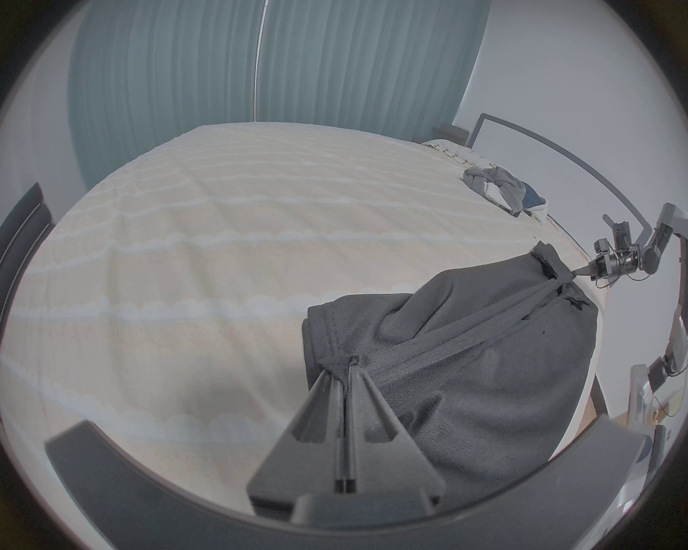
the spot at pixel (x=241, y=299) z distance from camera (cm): 12
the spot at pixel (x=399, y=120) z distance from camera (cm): 124
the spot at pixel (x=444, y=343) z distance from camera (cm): 12
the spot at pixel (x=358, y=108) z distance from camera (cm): 109
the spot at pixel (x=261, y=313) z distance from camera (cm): 12
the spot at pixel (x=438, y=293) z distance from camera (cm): 15
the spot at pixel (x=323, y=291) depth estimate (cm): 14
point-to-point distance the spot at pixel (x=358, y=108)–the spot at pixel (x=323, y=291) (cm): 158
